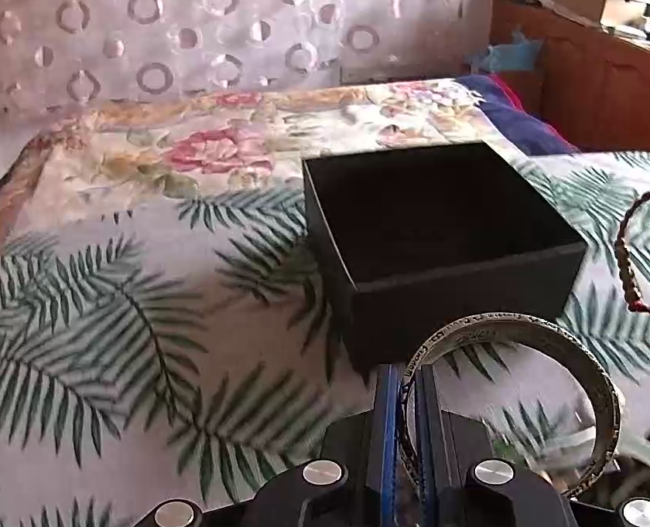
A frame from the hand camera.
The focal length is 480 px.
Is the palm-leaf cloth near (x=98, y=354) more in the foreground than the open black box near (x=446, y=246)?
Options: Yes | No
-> Yes
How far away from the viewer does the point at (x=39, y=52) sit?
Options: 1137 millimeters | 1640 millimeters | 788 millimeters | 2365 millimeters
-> 1640 millimeters
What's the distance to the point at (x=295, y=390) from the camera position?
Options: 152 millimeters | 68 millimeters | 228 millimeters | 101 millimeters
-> 228 millimeters
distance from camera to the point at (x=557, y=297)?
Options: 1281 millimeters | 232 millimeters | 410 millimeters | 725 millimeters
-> 232 millimeters
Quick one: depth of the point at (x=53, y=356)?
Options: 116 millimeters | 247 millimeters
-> 247 millimeters
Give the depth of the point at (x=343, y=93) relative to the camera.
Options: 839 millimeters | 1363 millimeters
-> 1363 millimeters
